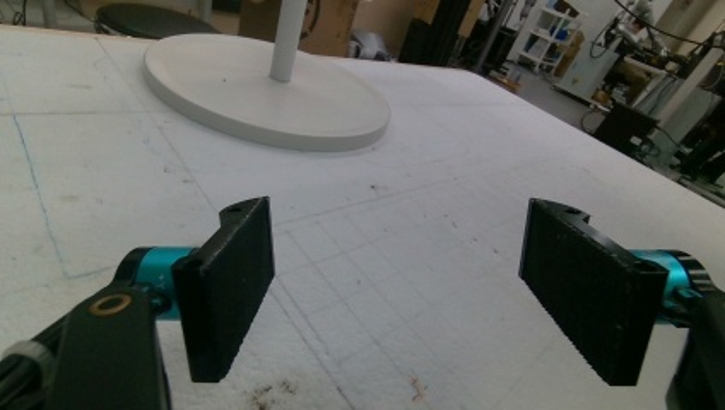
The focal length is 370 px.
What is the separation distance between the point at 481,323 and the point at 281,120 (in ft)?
0.622

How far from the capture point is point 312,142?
0.267 m

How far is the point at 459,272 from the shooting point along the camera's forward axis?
21.2 cm

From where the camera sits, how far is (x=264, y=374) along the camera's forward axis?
0.425ft

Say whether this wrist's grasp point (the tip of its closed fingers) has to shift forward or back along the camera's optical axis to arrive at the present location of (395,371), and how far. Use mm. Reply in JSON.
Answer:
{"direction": "forward", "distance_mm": 34}

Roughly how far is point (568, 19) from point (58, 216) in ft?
13.797

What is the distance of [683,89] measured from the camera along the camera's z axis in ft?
9.022

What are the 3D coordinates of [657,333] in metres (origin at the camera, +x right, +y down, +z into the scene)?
(0.182, 0.079, 0.227)

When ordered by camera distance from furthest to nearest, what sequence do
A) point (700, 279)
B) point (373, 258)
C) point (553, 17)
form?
point (553, 17) → point (373, 258) → point (700, 279)

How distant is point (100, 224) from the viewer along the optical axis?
0.522ft

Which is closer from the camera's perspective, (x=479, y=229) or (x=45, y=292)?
(x=45, y=292)

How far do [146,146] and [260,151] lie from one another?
0.067 metres

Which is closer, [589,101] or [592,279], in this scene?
[592,279]

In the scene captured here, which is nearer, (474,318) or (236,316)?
(236,316)

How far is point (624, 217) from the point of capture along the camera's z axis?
14.50 inches

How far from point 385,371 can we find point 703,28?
416.3cm

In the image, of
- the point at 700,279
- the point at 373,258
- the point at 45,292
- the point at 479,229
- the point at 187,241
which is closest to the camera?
the point at 700,279

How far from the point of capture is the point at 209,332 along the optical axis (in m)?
0.067

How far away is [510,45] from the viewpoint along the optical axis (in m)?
3.369

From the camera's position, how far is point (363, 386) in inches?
5.42

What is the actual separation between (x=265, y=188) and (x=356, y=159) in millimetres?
87

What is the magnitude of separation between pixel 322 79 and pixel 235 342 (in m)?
0.329

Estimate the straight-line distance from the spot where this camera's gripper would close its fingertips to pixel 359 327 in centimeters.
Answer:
6.5

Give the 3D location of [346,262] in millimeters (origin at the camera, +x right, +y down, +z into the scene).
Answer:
(-8, 29, 189)

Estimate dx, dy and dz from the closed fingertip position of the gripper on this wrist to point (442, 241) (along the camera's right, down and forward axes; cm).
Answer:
(4.0, 1.5, 11.7)

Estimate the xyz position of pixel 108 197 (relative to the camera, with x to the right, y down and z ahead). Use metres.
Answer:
(-0.120, -0.004, 0.174)

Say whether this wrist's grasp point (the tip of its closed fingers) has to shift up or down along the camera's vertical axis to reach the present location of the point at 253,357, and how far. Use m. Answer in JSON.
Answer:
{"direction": "down", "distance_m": 0.048}
